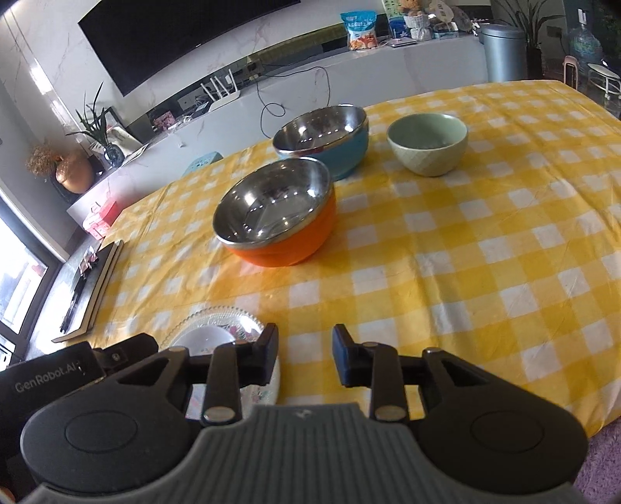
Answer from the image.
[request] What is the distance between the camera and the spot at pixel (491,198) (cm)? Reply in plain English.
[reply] The range from the camera to the spot at pixel (491,198) is 26.5 cm.
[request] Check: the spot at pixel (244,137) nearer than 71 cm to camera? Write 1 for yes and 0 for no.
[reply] 0
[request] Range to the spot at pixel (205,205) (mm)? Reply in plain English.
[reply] The z-distance from the camera to the spot at pixel (205,205) is 474 mm.
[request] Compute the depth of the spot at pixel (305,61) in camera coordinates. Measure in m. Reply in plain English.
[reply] The distance from the camera to the spot at pixel (305,61) is 1.428 m.
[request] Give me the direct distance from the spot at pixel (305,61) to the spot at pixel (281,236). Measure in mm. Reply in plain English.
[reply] The straight-line distance between the spot at pixel (305,61) and the spot at pixel (281,236) is 1665 mm.
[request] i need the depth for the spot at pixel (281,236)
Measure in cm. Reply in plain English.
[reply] Relative to the camera, the spot at pixel (281,236) sits at a depth of 24.1 cm.
